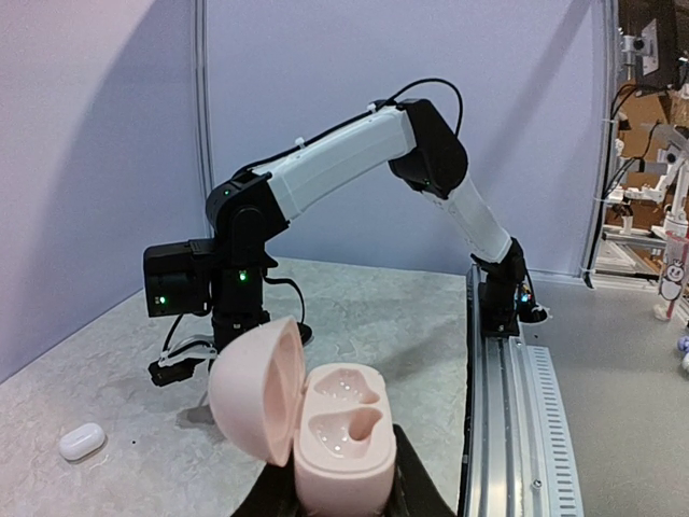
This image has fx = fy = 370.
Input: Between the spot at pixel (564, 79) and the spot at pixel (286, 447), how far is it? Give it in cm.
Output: ~87.4 cm
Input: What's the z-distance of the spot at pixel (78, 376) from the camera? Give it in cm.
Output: Roughly 46.4 cm.
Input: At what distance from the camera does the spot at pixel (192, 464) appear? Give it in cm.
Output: 34.6 cm or so.
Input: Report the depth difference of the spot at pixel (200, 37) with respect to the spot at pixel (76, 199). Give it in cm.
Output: The spot at pixel (200, 37) is 25.7 cm farther back.
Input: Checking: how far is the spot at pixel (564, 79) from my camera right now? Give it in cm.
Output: The depth is 64.3 cm.
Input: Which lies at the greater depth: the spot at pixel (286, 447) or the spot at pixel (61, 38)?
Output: I'd go with the spot at pixel (61, 38).
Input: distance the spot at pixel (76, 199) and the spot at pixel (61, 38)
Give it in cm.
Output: ~32.7 cm
